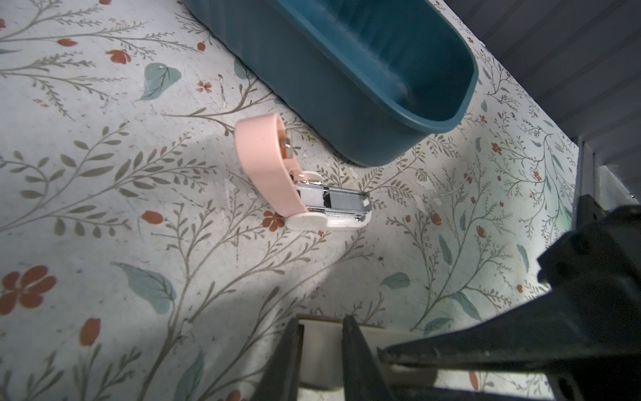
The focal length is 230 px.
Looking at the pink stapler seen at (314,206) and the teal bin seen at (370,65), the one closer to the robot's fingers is the pink stapler.
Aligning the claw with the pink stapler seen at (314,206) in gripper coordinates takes 0.2 cm to the left and 2.5 cm up.
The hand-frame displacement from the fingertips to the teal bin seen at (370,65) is 5.8 cm to the right, 10.0 cm up and 22.0 cm forward.
